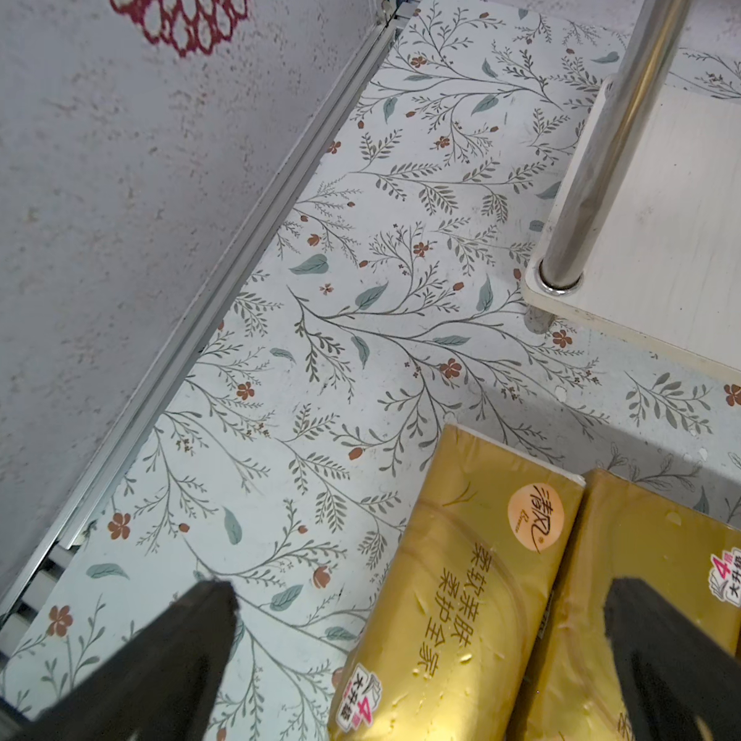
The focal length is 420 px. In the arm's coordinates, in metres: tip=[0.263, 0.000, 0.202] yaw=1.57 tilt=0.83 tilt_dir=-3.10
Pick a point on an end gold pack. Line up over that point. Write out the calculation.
End gold pack: at (477, 513)
Going straight down, the gripper lands at: (442, 565)
Error right in the image ≈ 0.018 m
Error up in the image ≈ 0.023 m
Image right, in the arm's axes = (cos(yaw), sin(yaw)) = (cos(1.57), sin(1.57)) = (0.001, 1.000)
Image up, in the arm's axes = (-sin(yaw), cos(yaw)) = (-1.000, 0.001)
Move = error right × image right + error up × image up = 0.018 × (0.001, 1.000) + 0.023 × (-1.000, 0.001) = (-0.023, 0.018) m
Target = tip + move = (0.263, 0.000) + (-0.023, 0.018) = (0.240, 0.018) m
Distance to move = √((-0.023)² + 0.018²) = 0.029 m
Lined up to begin with (within 0.02 m)? 0.029 ≥ 0.02, so no
